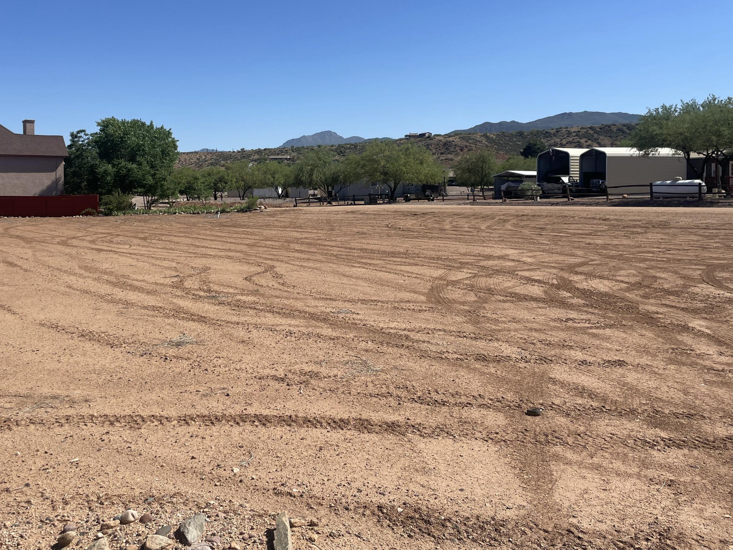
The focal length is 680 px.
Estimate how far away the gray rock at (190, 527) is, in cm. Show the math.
Opposite edges: (191, 516), (191, 545)
Physical span ~ 12.7 cm
Span in pixels = 545 - 516 = 29 px
Depth = focal length * physical span / span in pixels = 680 * 12.7 / 29 = 297.8 cm
